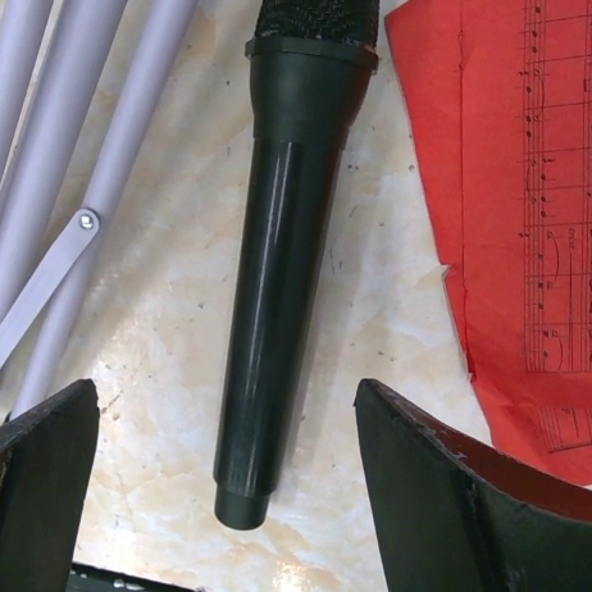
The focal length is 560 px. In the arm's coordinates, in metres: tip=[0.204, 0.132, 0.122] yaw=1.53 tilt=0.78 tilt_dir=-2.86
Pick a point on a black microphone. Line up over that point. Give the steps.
Black microphone: at (310, 48)
Going straight down, the gripper lands at: (287, 336)
Error right in the image ≈ 0.011 m
Error up in the image ≈ 0.104 m
Image right, in the arm's axes = (cos(yaw), sin(yaw)) = (cos(1.53), sin(1.53)) = (0.041, 0.999)
Image up, in the arm's axes = (-sin(yaw), cos(yaw)) = (-0.999, 0.041)
Move = error right × image right + error up × image up = 0.011 × (0.041, 0.999) + 0.104 × (-0.999, 0.041) = (-0.103, 0.015) m
Goal = tip + move = (0.204, 0.132) + (-0.103, 0.015) = (0.101, 0.147) m
Distance to move = √((-0.103)² + 0.015²) = 0.104 m
Already lined up (within 0.02 m)? 0.104 ≥ 0.02, so no
